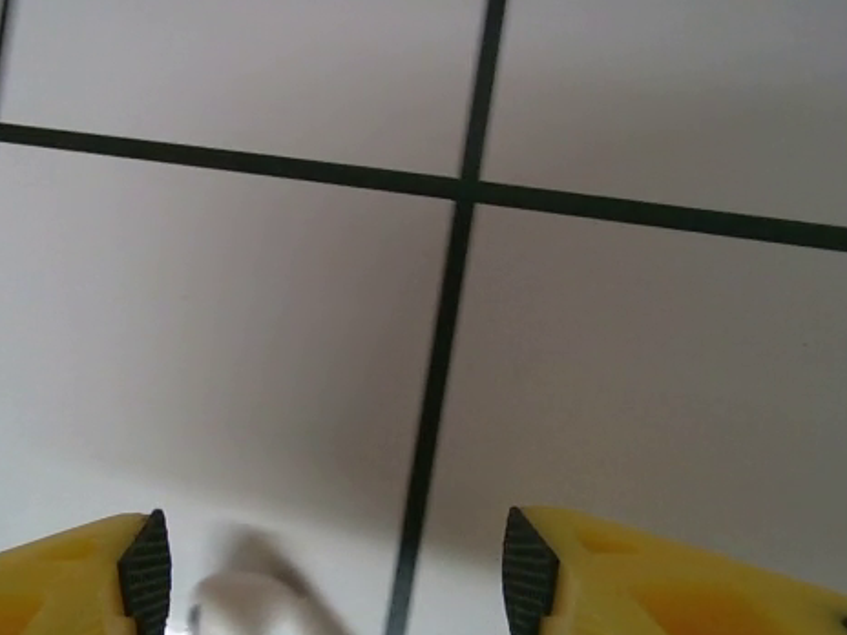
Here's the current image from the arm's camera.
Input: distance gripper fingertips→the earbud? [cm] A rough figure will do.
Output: About 5 centimeters.
